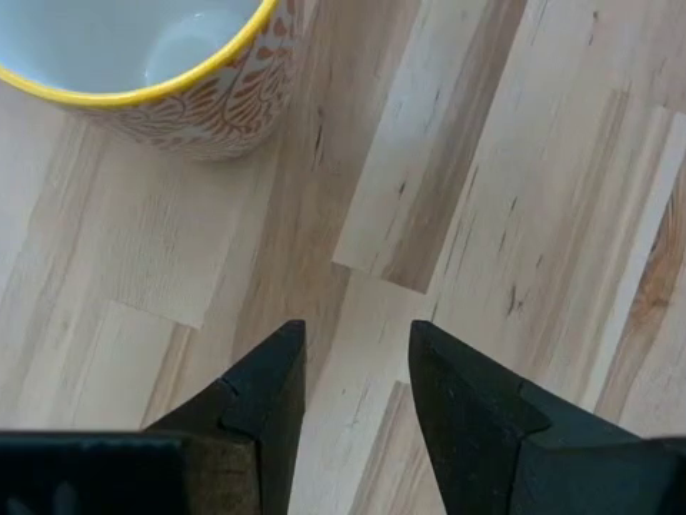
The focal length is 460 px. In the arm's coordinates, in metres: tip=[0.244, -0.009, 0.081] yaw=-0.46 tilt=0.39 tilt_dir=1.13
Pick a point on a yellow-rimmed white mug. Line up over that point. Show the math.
Yellow-rimmed white mug: pixel (100, 50)
Going straight down, the gripper lands at: (348, 314)
Error right in the image ≈ -0.095 m
Error up in the image ≈ 0.101 m
Image right, in the arm's axes = (cos(yaw), sin(yaw)) = (cos(-0.46), sin(-0.46)) = (0.896, -0.444)
Image up, in the arm's axes = (-sin(yaw), cos(yaw)) = (0.444, 0.896)
Move = error right · image right + error up · image up = -0.095 · (0.896, -0.444) + 0.101 · (0.444, 0.896) = (-0.040, 0.133) m
Goal = tip + move = (0.244, -0.009) + (-0.040, 0.133) = (0.204, 0.124) m
Length of the move = √((-0.040)² + 0.133²) = 0.139 m
Lined up before the move (within 0.02 m)? 0.139 ≥ 0.02, so no
